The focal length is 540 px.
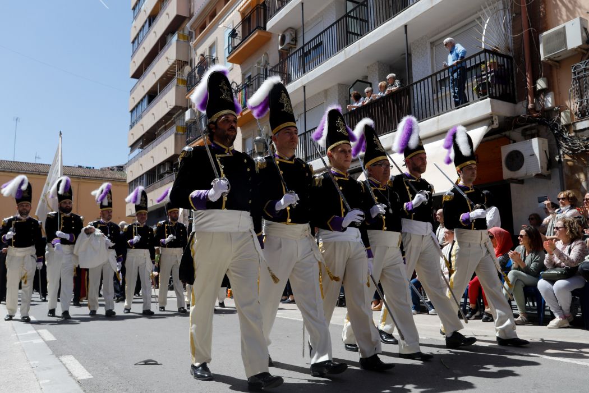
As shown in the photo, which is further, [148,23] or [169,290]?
[148,23]

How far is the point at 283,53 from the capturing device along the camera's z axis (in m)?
23.4

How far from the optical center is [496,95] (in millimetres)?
12328

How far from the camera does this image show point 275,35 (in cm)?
2388

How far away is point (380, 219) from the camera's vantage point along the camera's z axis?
5.87m

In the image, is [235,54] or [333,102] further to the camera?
[235,54]

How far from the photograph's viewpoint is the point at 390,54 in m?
17.0

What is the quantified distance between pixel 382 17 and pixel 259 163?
13.6 m

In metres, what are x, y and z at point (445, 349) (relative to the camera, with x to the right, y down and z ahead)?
(1.70, 1.72, 6.05)

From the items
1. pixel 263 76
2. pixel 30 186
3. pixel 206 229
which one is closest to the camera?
pixel 206 229

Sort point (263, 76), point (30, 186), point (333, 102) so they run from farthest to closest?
point (263, 76)
point (333, 102)
point (30, 186)

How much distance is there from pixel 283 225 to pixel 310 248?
34 centimetres

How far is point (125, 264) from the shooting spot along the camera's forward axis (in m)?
11.7

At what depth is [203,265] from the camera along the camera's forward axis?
4.62m

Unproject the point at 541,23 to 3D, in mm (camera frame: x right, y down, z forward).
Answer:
(5450, -3804, 11883)

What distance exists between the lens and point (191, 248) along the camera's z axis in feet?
15.5

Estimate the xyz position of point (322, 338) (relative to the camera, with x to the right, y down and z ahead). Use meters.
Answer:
(0.24, 1.23, 4.65)

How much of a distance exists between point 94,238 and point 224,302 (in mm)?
3981

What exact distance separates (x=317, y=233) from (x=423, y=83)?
1049 cm

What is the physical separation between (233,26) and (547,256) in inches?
884

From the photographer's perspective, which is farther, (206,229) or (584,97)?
(584,97)

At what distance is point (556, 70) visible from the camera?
37.8 ft

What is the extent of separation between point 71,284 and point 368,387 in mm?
8051
